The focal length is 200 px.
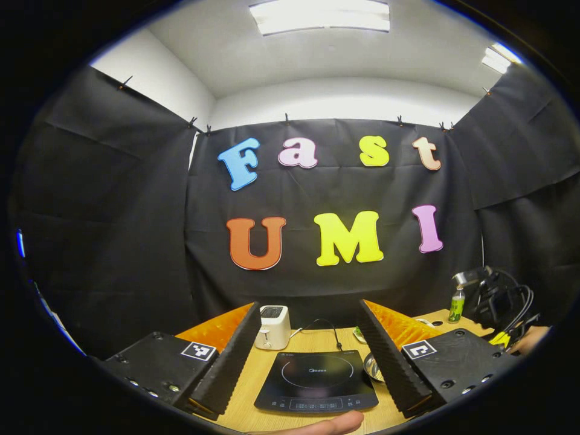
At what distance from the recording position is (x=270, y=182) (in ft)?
3.60

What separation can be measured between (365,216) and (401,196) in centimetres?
27.5

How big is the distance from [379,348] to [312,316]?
36.41 inches

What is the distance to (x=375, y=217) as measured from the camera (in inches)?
38.18

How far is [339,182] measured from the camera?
105.9 centimetres

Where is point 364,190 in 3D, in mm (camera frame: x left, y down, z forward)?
(-421, -180, 1028)

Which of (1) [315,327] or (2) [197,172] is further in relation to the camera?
(2) [197,172]

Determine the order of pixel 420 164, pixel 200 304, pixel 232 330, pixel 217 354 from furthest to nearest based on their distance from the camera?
pixel 420 164
pixel 200 304
pixel 232 330
pixel 217 354

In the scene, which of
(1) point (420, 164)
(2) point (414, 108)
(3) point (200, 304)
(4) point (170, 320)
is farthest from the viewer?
(2) point (414, 108)

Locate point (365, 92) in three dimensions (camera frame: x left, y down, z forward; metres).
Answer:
(-0.868, -1.767, 1.764)

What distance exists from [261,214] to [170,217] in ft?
1.68

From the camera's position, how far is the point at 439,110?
1349 millimetres

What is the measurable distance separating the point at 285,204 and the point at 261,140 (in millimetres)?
565

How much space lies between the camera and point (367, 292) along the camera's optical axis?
0.85 m

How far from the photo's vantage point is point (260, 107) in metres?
2.08

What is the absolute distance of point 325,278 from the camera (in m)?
0.91

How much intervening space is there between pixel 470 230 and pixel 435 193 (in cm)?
37.2

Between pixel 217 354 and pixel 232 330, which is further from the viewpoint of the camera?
pixel 232 330

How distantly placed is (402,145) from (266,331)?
1.46 m

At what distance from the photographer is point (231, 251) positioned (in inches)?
38.41

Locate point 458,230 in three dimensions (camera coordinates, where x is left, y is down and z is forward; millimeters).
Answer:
(-1010, 87, 839)

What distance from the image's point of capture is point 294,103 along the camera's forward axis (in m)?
1.98

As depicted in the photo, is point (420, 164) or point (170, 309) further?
point (420, 164)
